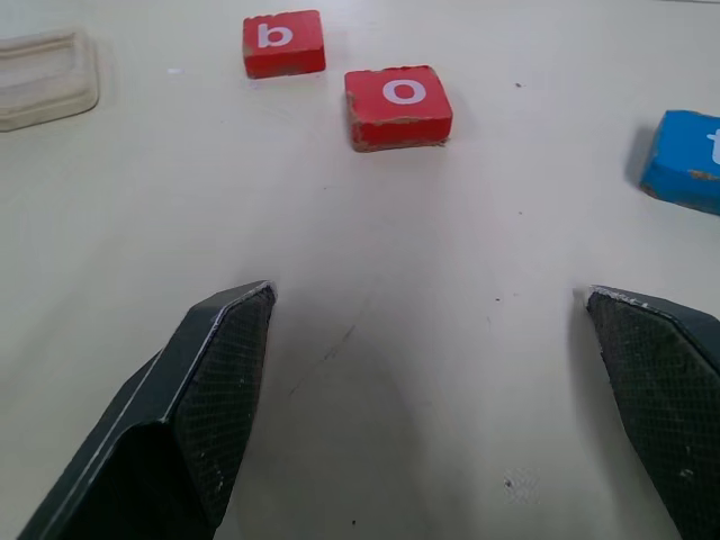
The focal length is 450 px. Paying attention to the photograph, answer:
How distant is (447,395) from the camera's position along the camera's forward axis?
95mm

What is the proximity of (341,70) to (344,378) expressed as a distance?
0.401ft

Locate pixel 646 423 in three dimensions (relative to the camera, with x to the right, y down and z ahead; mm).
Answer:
(50, 27, 76)

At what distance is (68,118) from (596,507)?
0.196 m

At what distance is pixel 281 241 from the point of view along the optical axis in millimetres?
120

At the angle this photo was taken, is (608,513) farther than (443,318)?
No

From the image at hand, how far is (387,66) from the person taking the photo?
0.550 ft

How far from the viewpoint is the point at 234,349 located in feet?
0.252

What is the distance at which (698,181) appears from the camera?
4.50 inches

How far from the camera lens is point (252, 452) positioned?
0.089m

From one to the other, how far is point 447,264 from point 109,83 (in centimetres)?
15.0

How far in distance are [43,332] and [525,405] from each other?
0.370ft

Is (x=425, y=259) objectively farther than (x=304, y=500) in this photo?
Yes

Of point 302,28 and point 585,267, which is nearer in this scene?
point 585,267

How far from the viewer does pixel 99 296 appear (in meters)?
0.111

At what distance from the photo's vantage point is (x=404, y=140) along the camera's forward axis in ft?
0.450

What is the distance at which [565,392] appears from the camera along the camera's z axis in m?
0.094

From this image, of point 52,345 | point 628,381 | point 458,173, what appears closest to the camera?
point 628,381

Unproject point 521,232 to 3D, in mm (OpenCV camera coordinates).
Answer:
(45, -10, 119)

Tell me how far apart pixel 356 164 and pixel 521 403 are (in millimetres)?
83

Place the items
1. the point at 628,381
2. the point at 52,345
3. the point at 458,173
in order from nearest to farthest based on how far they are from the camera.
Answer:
the point at 628,381, the point at 52,345, the point at 458,173

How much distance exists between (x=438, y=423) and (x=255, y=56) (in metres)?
0.138

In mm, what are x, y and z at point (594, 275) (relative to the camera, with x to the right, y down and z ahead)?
(60, 1, 111)
